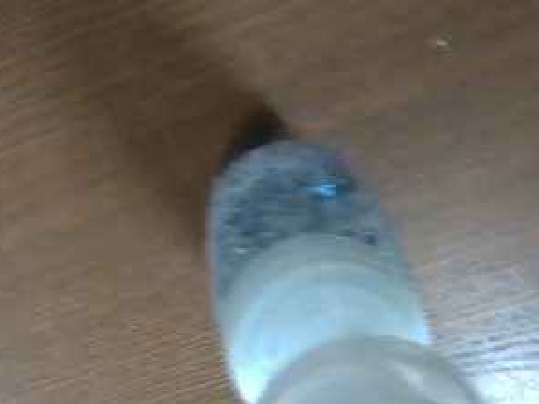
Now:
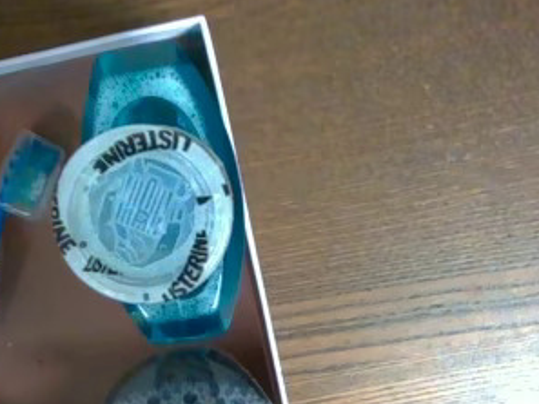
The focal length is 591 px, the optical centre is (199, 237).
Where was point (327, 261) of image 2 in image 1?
out of view
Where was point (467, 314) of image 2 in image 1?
out of view
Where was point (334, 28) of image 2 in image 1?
out of view
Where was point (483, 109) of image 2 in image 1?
out of view
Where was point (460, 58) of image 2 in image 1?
out of view
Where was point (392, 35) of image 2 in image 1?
out of view
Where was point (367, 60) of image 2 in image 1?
out of view
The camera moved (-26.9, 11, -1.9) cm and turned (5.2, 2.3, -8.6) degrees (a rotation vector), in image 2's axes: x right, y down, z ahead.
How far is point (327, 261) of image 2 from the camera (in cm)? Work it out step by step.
In image 1: out of view, so can't triangulate
Depth ≈ 27.8 cm
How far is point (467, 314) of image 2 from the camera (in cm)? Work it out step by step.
In image 1: out of view, so can't triangulate
Depth ≈ 27.9 cm
